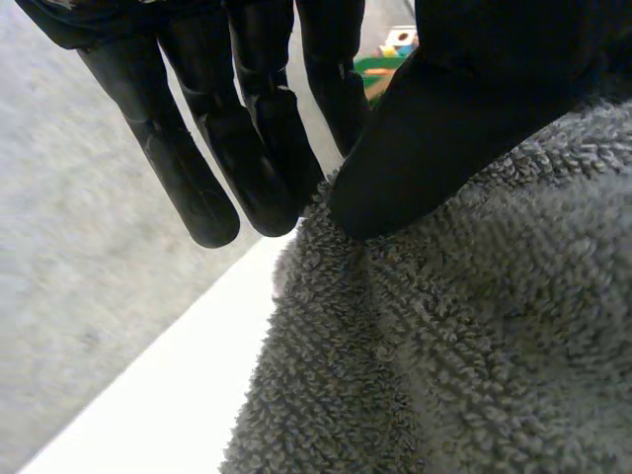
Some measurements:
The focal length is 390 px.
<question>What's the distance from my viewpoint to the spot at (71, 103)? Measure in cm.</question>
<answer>65.4 cm or so.</answer>
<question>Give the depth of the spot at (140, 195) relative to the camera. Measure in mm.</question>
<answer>Somewhere near 696 mm.</answer>
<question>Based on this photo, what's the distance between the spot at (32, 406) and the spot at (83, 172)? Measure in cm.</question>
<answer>approx 35.5 cm</answer>
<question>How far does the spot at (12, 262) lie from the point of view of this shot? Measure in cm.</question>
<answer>52.7 cm from the camera.</answer>
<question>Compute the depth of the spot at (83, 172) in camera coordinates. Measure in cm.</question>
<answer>About 63.4 cm from the camera.</answer>
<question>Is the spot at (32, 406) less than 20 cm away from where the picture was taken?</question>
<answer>No.</answer>
